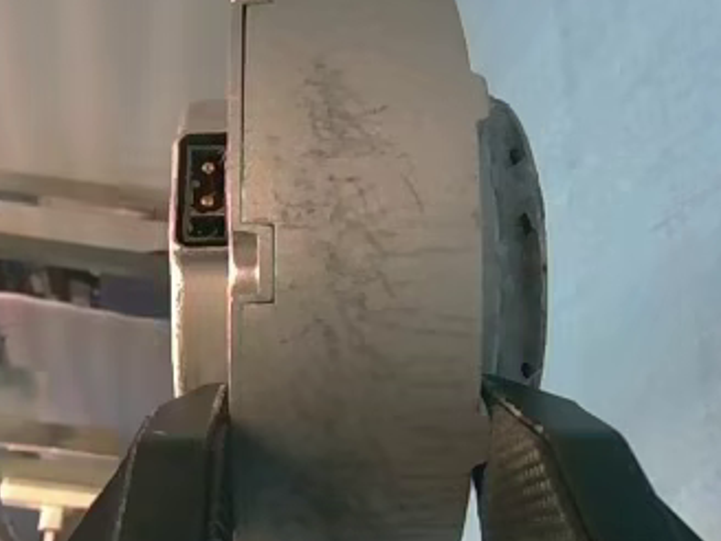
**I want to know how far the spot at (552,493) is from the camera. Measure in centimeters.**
7.5 cm.

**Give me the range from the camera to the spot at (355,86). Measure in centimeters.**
10.0 cm.

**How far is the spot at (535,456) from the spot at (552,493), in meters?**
0.005 m.

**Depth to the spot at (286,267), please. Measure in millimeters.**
91 mm.

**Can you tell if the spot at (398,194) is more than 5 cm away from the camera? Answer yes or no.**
Yes.

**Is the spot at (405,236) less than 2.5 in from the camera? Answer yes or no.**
No.

